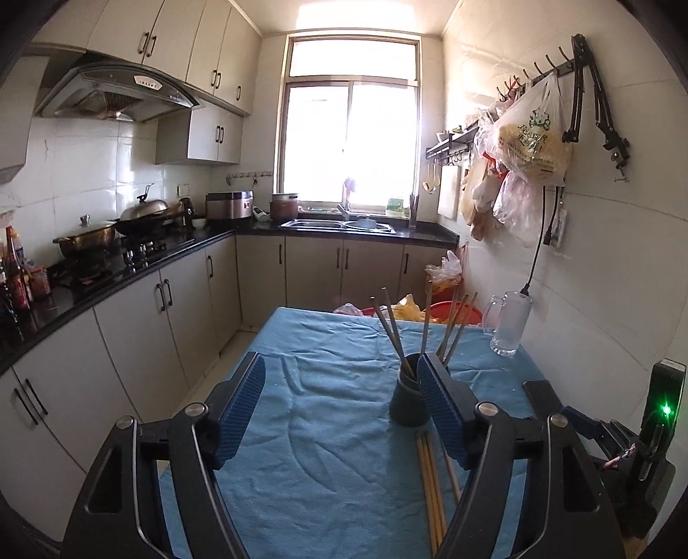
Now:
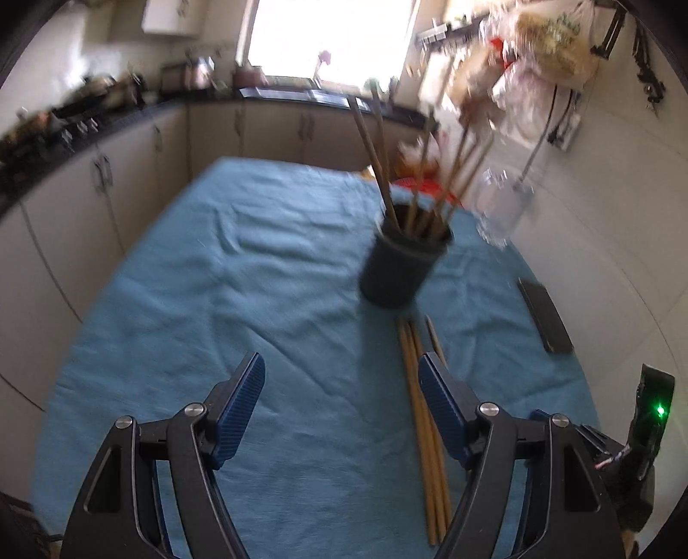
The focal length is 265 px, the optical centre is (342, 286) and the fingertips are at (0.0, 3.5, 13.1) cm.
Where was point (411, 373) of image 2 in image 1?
[424, 467]
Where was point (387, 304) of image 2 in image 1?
[409, 424]
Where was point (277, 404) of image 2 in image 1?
[335, 487]
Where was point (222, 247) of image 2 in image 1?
[290, 388]
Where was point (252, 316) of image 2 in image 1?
[317, 436]
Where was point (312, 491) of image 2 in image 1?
[355, 535]
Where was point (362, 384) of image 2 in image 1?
[390, 475]
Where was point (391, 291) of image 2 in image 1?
[410, 415]
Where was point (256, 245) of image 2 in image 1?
[315, 386]
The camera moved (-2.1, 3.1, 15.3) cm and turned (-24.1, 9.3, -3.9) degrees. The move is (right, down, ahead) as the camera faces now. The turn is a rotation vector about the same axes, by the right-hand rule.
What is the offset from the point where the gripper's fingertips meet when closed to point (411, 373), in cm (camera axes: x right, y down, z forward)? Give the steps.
Match in image 1: (424, 467)
Lens distortion: too large to triangulate
Estimated depth ≈ 24.5 cm
Right of the camera ≈ 6.8 cm
Down from the camera ≈ 8.6 cm
Offset = (right, down, depth) - fingertips = (6.8, 8.6, 24.5) - (0.0, 3.5, 13.1) = (6.8, 5.1, 11.4) cm
Would closing now pinch that exact spot? no
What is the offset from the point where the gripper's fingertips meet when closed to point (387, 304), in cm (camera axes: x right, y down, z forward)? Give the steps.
Match in image 1: (409, 424)
Lens distortion: too large to triangulate
Estimated depth ≈ 29.8 cm
Right of the camera = (x - centre x) × depth / focal length = (387 - 342) × 29.8 / 265 = 5.1 cm
Down from the camera = (y - centre y) × depth / focal length = (304 - 286) × 29.8 / 265 = 2.0 cm
Offset = (right, down, depth) - fingertips = (5.1, 2.0, 29.8) - (0.0, 3.5, 13.1) = (5.1, -1.5, 16.7) cm
Would closing now pinch that exact spot? no
